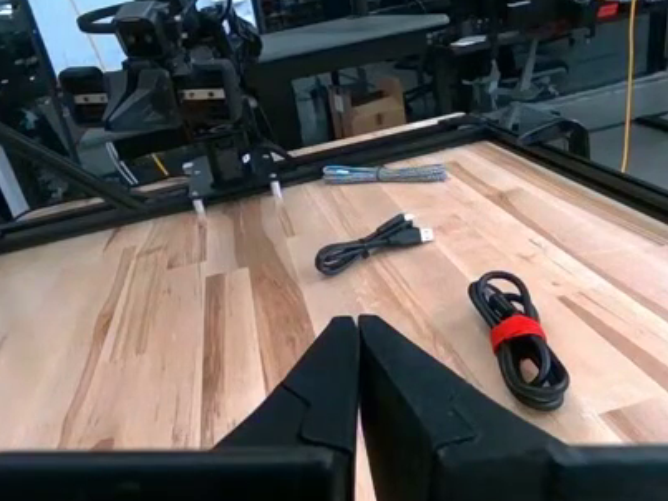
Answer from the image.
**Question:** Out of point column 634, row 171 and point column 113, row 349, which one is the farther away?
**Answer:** Point column 634, row 171.

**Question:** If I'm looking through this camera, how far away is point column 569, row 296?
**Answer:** ~40.6 cm.

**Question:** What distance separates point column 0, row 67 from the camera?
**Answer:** ~330.5 cm.

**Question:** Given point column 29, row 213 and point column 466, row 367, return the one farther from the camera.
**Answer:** Point column 29, row 213.

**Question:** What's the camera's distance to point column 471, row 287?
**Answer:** ~38.9 cm.

